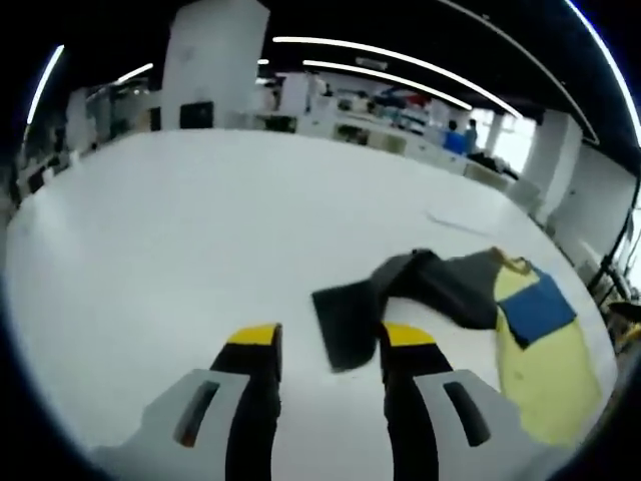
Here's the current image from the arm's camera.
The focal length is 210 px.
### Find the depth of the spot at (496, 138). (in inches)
Approximately 149.5 inches.

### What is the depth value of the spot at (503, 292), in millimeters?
Roughly 242 millimeters.

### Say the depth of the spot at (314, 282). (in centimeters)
It's about 22.6 centimeters away.

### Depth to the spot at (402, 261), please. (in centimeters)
The spot at (402, 261) sits about 18.9 centimeters away.

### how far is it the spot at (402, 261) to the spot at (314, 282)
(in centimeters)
Roughly 9.5 centimeters.

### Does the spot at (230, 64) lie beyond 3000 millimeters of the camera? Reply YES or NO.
NO.

